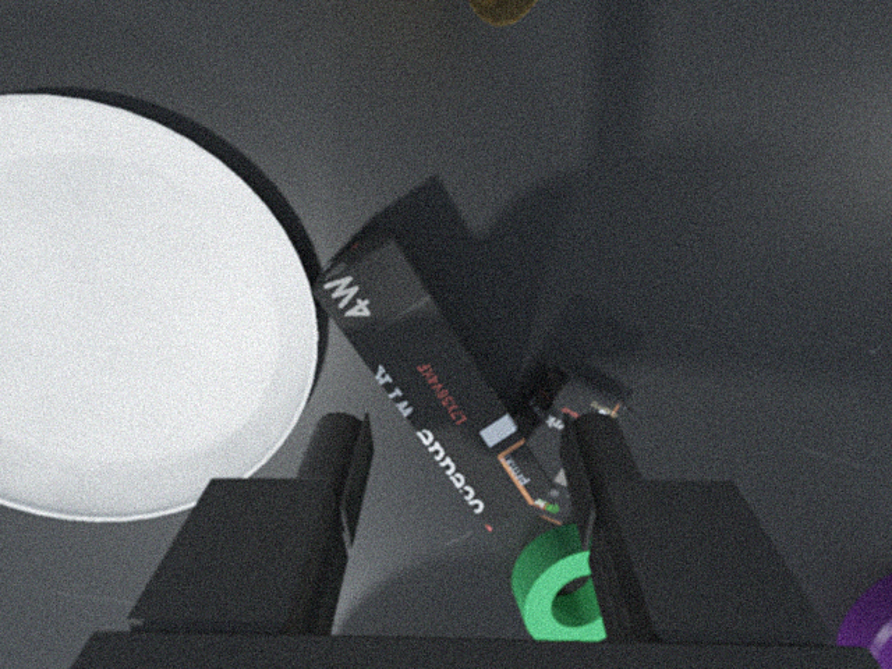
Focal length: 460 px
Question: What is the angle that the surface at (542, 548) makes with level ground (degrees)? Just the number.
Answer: 90

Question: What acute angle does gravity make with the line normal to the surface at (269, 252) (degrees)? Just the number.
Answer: 25

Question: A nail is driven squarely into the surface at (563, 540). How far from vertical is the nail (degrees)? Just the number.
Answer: 90

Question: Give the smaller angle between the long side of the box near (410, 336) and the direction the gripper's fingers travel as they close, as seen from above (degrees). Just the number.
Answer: 59

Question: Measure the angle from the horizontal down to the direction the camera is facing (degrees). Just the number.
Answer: 71

